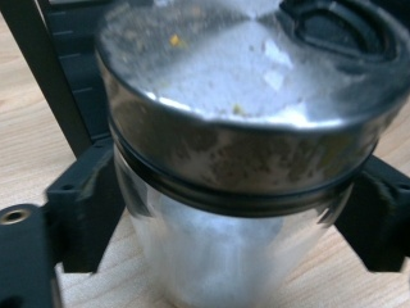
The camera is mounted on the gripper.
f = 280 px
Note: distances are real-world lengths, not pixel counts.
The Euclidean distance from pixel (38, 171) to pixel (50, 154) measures 1.2 centimetres.
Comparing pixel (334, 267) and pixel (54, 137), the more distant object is pixel (54, 137).
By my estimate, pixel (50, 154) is 15.7 centimetres from the camera.
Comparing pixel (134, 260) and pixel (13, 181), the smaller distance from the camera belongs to pixel (134, 260).
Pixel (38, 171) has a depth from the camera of 15.0 centimetres.
